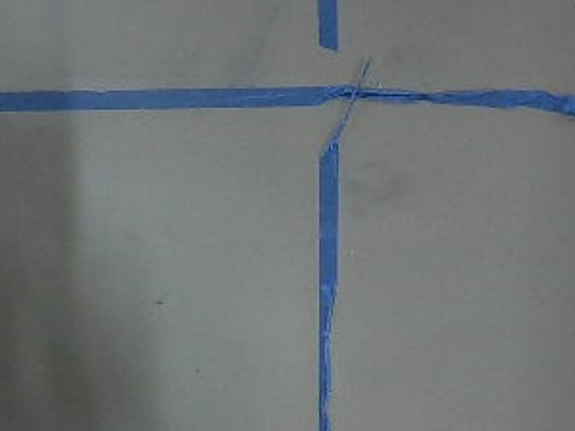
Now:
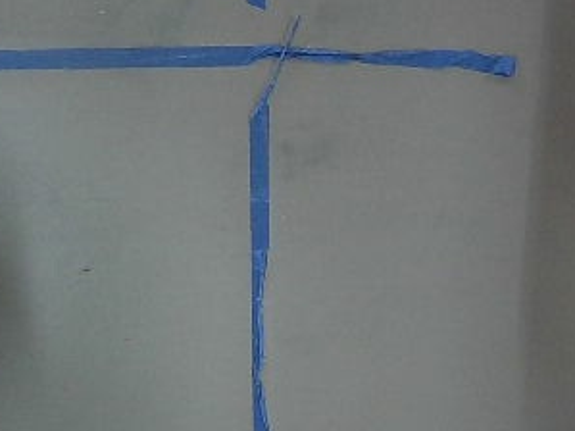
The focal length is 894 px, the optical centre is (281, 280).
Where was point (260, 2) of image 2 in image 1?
[332, 45]
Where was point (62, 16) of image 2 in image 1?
[141, 58]
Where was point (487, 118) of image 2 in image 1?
[556, 157]
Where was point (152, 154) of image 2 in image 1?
[225, 191]
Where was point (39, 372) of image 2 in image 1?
[111, 401]
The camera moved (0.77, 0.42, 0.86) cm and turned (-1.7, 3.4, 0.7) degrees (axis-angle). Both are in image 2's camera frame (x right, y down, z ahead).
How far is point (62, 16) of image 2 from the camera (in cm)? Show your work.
In image 1: (141, 58)
Lens distortion: small
Corrected for the turn = (141, 58) rotated by (1.7, -3.4, -0.7) degrees = (82, 29)
Shift in x = 82 − 62 = 20 px
Pixels from centre = 82 − 281 = -199 px
Depth = (focal length × move right − pixels from centre × move ahead) ÷ shift = (894 × 0.77 − (-199) × 0.86) ÷ 20 = (688.38 − (-171.14)) ÷ 20 = 859.52 ÷ 20 = 43.0 cm
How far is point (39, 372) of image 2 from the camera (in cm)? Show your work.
In image 1: (111, 401)
Lens distortion: small
Corrected for the turn = (111, 401) rotated by (1.7, -3.4, -0.7) degrees = (57, 378)
Shift in x = 57 − 39 = 18 px
Pixels from centre = 57 − 281 = -224 px
Depth = (focal length × move right − pixels from centre × move ahead) ÷ shift = (894 × 0.77 − (-224) × 0.86) ÷ 18 = (688.38 − (-192.64)) ÷ 18 = 881.02 ÷ 18 = 48.9 cm
